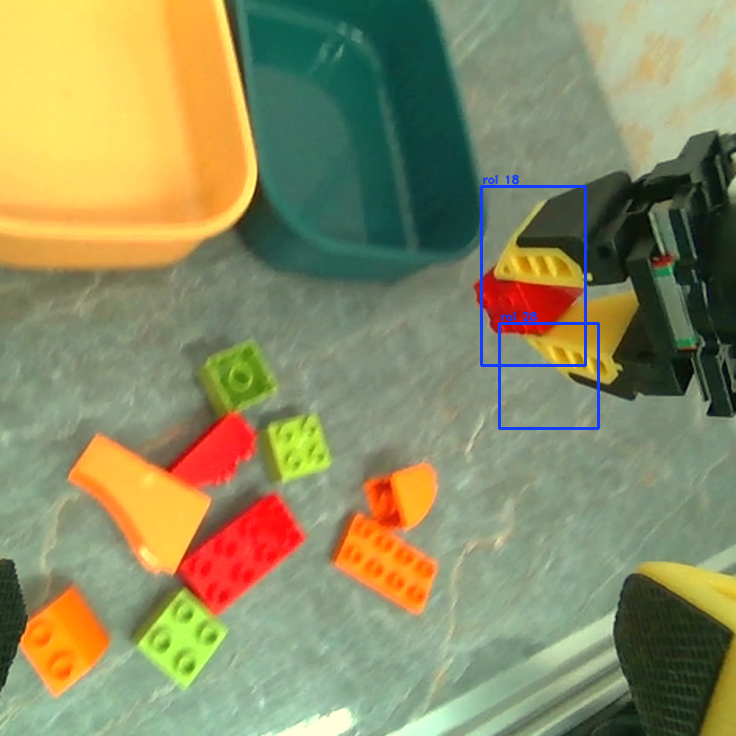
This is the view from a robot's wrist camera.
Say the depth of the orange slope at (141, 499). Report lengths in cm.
28.5 cm
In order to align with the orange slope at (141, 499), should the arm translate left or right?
left
